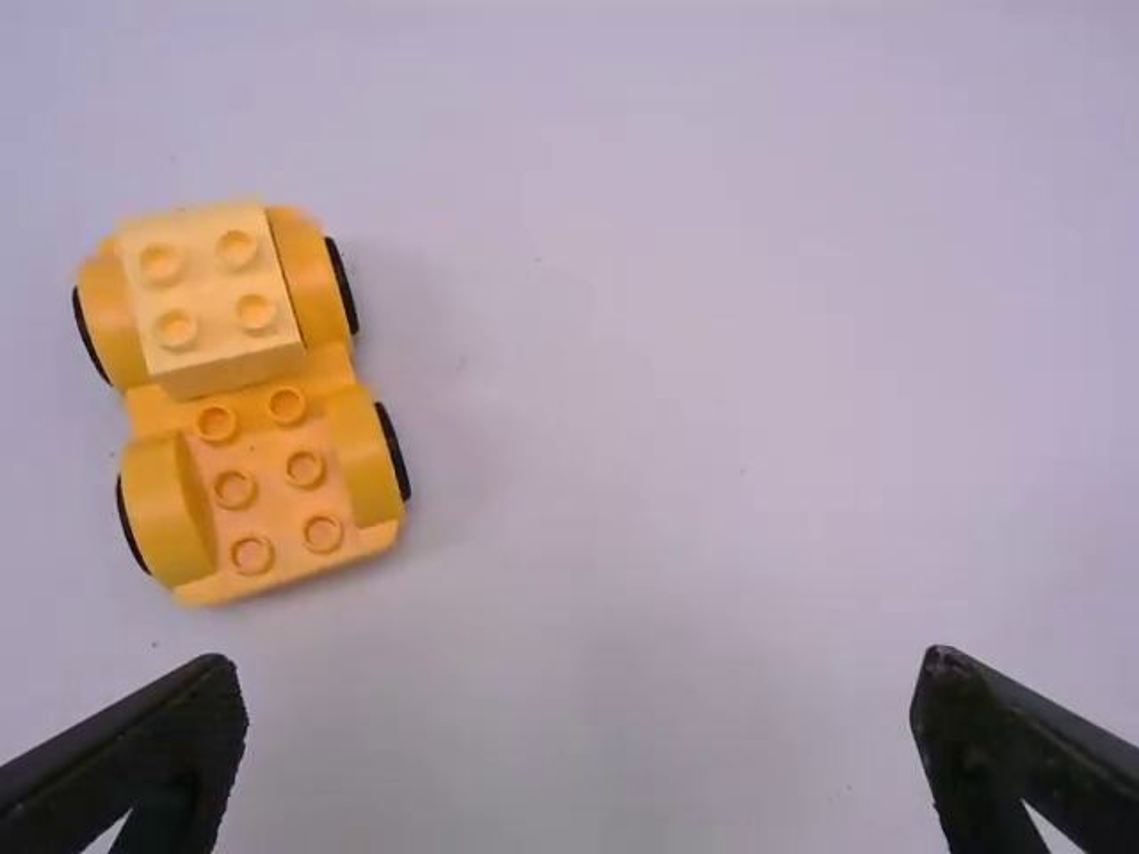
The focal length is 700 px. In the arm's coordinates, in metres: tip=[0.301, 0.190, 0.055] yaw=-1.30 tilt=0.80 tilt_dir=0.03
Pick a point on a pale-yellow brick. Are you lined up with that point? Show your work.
Pale-yellow brick: pixel (210, 294)
Where the gripper would land if it went straight down: (492, 679)
Error right in the picture ~ -0.069 m
Error up in the picture ~ 0.080 m
Picture right, in the arm's axes = (cos(yaw), sin(yaw)) = (cos(-1.30), sin(-1.30)) = (0.267, -0.964)
Picture up, in the arm's axes = (-sin(yaw), cos(yaw)) = (0.964, 0.267)
Move = error right * picture right + error up * picture up = -0.069 * (0.267, -0.964) + 0.080 * (0.964, 0.267) = (0.059, 0.088) m
New position = tip + move = (0.301, 0.190) + (0.059, 0.088) = (0.360, 0.278) m
Distance to move = sqrt(0.059**2 + 0.088**2) = 0.106 m
Lined up (within 0.02 m)? 0.106 >= 0.02, so no
